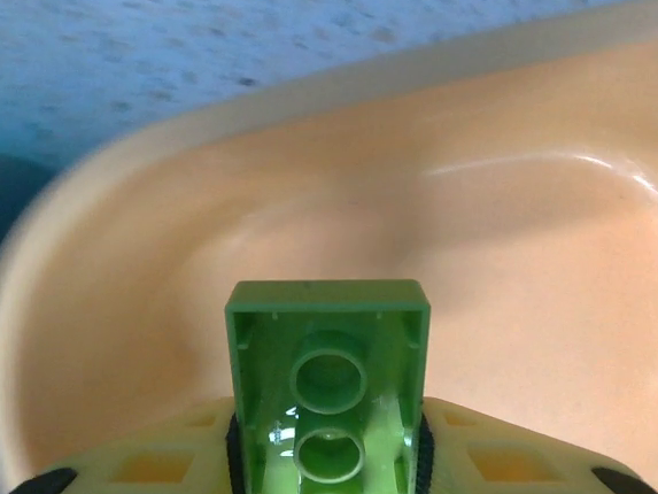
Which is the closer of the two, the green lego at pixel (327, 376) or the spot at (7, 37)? the green lego at pixel (327, 376)
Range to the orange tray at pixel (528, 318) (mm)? 126 mm
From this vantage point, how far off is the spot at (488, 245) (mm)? 123 mm
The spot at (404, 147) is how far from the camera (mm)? 112 mm
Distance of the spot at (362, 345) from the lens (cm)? 8 cm
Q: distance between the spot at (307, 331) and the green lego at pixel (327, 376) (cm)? 1 cm
